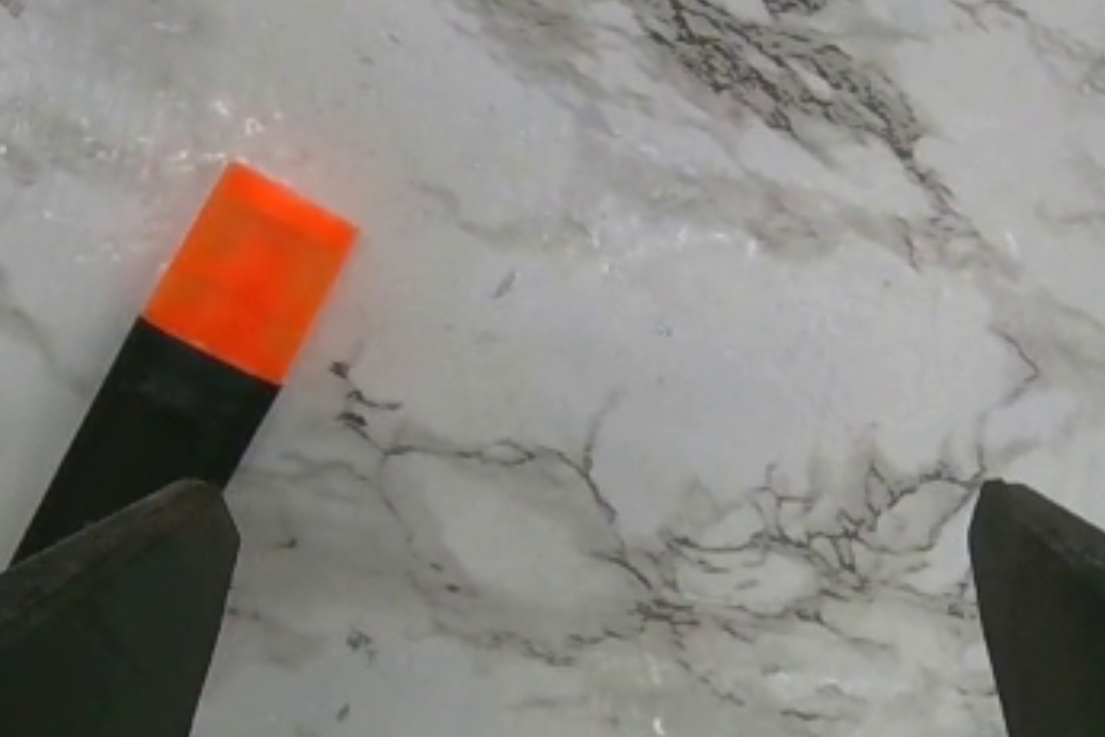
Between the orange cap near column 245, row 286 and the image centre, which has the larger pixel x-coordinate, the centre or the object?
A. the centre B. the object

A. the centre

Does the orange-capped marker near column 187, row 392 appear somewhere other than right of the photo's centre?
A. yes B. no

A. yes

